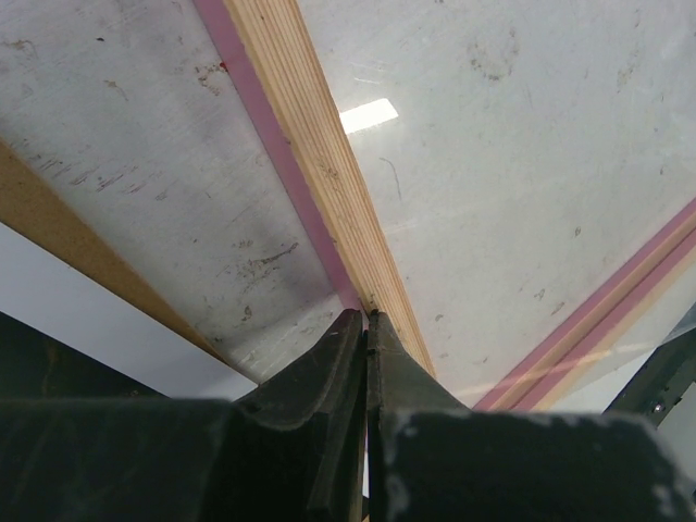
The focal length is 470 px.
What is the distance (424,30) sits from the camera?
0.472 ft

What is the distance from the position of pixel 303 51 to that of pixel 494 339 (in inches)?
6.48

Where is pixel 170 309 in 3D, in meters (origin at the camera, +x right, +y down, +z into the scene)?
(-0.048, 0.013, 0.132)

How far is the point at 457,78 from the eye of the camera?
15.7 centimetres

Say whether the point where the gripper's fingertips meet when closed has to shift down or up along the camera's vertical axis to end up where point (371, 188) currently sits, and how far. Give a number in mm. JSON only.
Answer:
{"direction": "up", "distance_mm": 43}

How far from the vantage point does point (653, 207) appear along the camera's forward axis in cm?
26.8

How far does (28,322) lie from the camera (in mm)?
113

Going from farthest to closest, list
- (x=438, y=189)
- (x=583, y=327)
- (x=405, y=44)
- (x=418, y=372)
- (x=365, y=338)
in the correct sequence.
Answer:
(x=583, y=327)
(x=438, y=189)
(x=405, y=44)
(x=365, y=338)
(x=418, y=372)

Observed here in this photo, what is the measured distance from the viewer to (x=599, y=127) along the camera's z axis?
0.210 m

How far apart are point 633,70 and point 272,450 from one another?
0.240 m

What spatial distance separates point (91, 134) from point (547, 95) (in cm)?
16.1

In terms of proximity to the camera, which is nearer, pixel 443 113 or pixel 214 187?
pixel 214 187

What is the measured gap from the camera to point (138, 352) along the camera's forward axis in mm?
129

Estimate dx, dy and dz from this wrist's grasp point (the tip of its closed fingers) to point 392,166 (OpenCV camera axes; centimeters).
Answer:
(0.9, -5.0, 0.7)

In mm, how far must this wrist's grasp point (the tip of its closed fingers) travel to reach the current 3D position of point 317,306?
21

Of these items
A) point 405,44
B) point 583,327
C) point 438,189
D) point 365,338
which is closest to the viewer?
point 365,338

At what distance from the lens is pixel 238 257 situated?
13.9 cm

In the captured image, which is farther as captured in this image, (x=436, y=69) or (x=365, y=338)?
(x=436, y=69)

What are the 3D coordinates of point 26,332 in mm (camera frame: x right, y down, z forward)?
(-74, 16, 113)

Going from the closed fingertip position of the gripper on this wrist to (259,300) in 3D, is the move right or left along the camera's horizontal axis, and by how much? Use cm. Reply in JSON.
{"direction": "left", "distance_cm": 3.3}

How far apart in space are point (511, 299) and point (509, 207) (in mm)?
51

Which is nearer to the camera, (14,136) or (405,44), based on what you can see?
(14,136)

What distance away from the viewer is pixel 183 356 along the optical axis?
135mm

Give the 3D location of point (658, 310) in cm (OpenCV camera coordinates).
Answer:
(22.8, 3.6, 32.7)

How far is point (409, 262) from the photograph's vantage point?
177mm

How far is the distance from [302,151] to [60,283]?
0.066 m

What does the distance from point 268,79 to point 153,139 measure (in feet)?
0.101
